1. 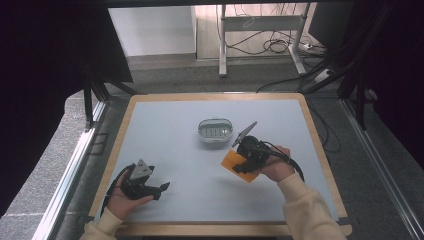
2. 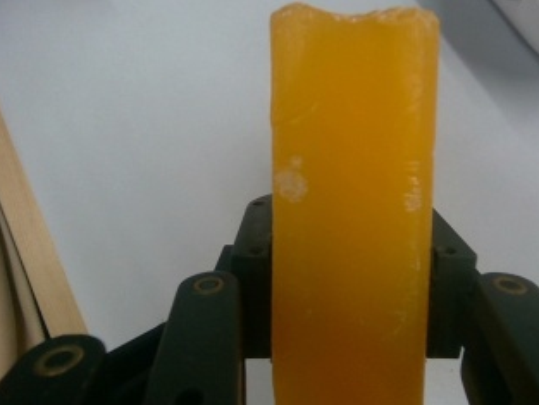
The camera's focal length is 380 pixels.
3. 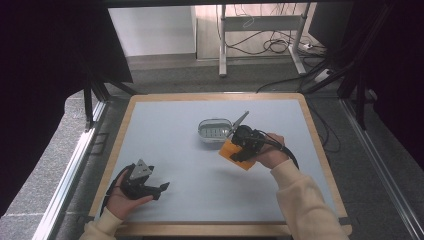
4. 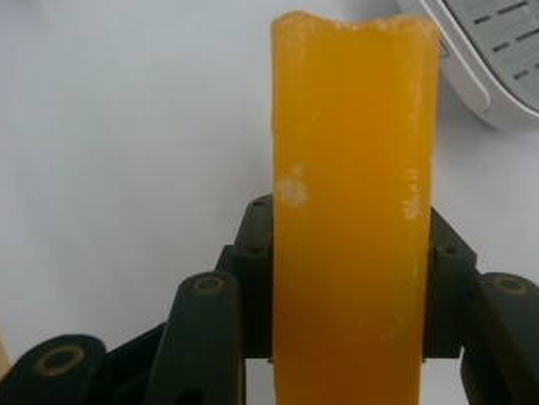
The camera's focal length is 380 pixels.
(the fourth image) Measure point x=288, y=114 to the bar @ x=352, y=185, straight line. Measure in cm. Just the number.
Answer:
2
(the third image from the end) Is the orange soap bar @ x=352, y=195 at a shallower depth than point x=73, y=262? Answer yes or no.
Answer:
yes
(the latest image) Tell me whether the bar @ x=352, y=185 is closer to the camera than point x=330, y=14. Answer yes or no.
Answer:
yes
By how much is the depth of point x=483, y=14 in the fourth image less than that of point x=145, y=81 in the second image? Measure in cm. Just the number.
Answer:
5
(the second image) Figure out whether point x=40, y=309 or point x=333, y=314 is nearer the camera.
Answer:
point x=333, y=314
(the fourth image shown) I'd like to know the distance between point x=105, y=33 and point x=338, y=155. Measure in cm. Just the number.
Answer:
21
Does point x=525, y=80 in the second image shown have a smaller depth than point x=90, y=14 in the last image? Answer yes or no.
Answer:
yes
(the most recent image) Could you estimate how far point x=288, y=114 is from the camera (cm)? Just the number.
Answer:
7
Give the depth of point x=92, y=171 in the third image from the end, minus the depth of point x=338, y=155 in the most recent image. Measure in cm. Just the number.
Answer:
15
